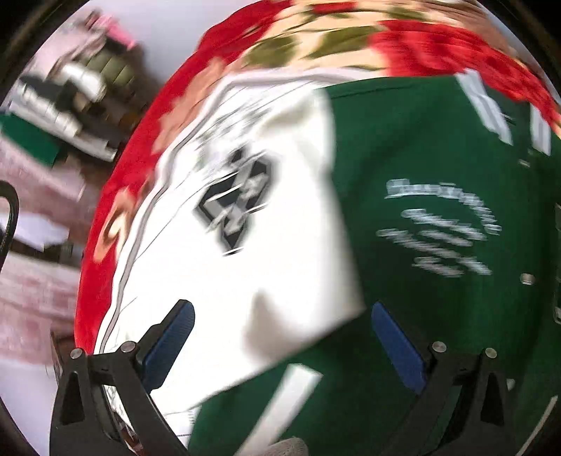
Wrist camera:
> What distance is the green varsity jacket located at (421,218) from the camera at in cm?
15.4 cm
